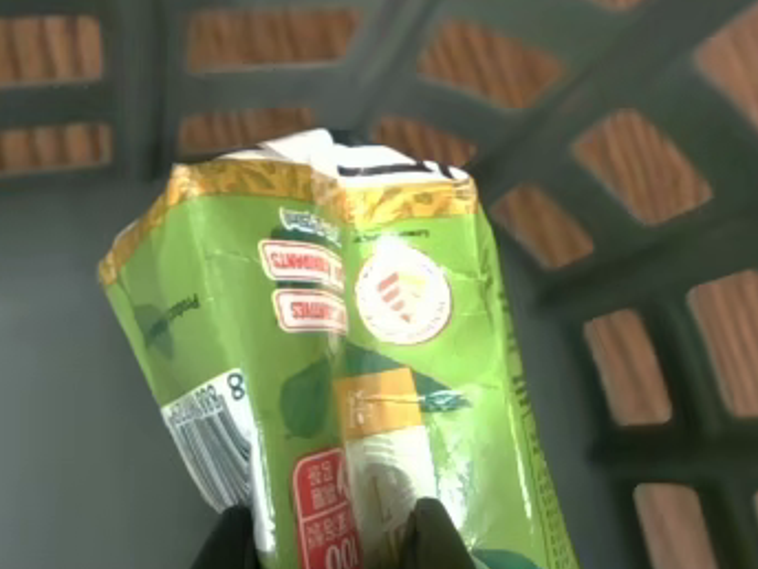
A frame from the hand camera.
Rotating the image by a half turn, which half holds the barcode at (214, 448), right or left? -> Right
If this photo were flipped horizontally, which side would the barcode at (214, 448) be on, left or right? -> Right
